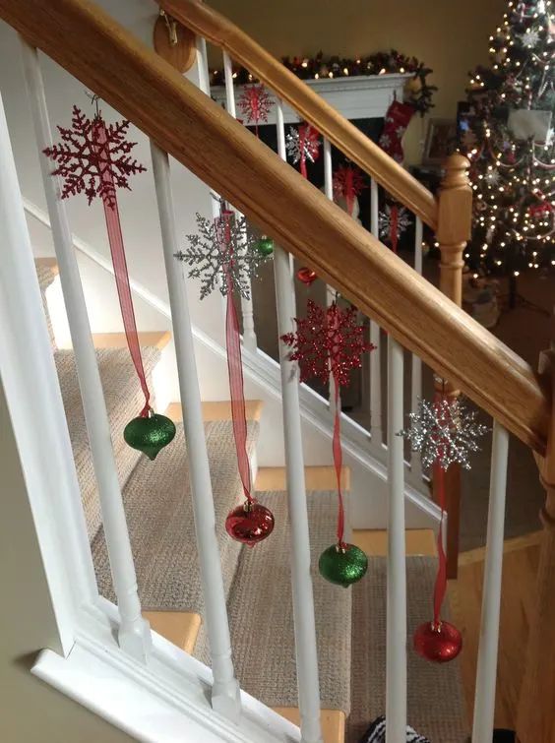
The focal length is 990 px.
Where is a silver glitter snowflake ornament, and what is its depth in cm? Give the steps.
Position in the image: (222, 255)
Endpoints: (197, 213), (245, 298)
Apparent size = sqrt((245 - 197)^2 + (298 - 213)^2) = 98 px
True size: about 10.7 cm
Distance = focal length * true size / apparent size = 990 * 10.7 / 98 = 108.1 cm
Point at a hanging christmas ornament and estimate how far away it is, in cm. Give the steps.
Position in the image: (100, 179)
Endpoints: (94, 96), (154, 457)
Apparent size = sqrt((154 - 94)^2 + (457 - 96)^2) = 366 px
True size: about 38.6 cm
Distance = focal length * true size / apparent size = 990 * 38.6 / 366 = 104.4 cm
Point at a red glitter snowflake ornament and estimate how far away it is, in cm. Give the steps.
Position in the image: (93, 157)
Endpoints: (72, 112), (114, 199)
Apparent size = sqrt((114 - 72)^2 + (199 - 112)^2) = 97 px
True size: about 10.1 cm
Distance = focal length * true size / apparent size = 990 * 10.1 / 97 = 103.1 cm
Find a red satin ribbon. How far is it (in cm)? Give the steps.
Position in the image: (121, 263)
Endpoints: (97, 118), (145, 416)
Apparent size = sqrt((145 - 97)^2 + (416 - 118)^2) = 302 px
True size: about 33.8 cm
Distance = focal length * true size / apparent size = 990 * 33.8 / 302 = 110.8 cm
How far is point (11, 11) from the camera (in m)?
0.99
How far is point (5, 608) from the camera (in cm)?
119.1
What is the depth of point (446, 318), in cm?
103.1
